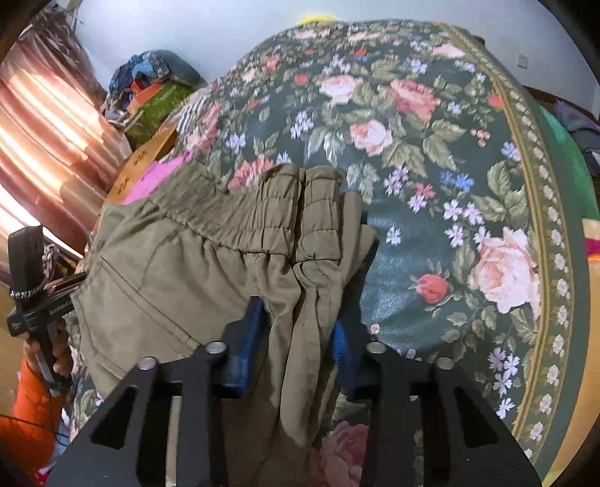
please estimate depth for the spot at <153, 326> Approximately 0.127 metres.
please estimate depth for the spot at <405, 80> Approximately 0.159 metres.
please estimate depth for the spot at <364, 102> Approximately 0.165 metres.
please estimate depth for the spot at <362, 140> Approximately 0.160 metres.
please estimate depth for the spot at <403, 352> Approximately 0.104 metres.
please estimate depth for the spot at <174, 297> Approximately 0.135 metres.
